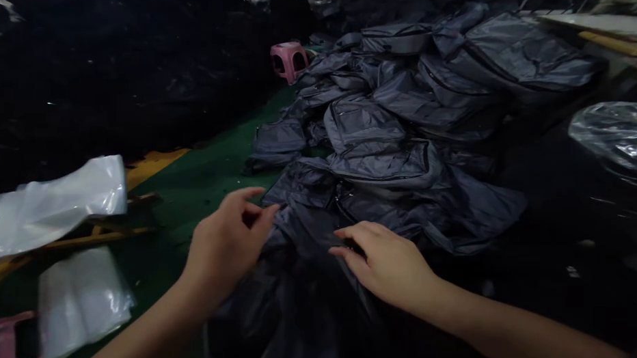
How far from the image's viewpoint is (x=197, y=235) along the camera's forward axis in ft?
0.747

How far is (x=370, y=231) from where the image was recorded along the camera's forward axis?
25.6cm

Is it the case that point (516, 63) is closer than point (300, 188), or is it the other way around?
point (516, 63)

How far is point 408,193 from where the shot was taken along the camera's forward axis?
871mm

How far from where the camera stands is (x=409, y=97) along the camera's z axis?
994mm

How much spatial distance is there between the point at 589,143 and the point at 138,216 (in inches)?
69.62

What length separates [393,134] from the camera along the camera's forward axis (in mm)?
994

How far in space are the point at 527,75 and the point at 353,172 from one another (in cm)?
78.3

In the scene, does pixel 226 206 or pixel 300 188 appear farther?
pixel 300 188

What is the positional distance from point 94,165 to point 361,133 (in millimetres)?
1256

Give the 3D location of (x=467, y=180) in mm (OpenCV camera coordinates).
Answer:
(593, 8, 838)

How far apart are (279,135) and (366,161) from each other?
71.5cm

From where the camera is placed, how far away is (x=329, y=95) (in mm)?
1313

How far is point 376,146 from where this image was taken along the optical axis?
98.7 cm

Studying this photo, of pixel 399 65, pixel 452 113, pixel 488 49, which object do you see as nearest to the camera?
pixel 488 49

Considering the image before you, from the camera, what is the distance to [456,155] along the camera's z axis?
915 mm

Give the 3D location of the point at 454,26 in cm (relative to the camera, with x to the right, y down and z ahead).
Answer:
(53.4, -79.3, 74.9)

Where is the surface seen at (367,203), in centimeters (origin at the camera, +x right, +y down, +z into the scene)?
(22.1, 14.3, 96.9)

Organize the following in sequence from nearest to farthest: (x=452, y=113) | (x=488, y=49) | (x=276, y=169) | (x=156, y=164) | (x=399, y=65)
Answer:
(x=488, y=49), (x=452, y=113), (x=399, y=65), (x=276, y=169), (x=156, y=164)

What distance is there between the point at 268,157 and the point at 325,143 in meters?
0.368

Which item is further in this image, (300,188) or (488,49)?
(300,188)

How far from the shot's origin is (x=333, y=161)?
1.090 meters

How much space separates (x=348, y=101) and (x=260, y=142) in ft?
2.121
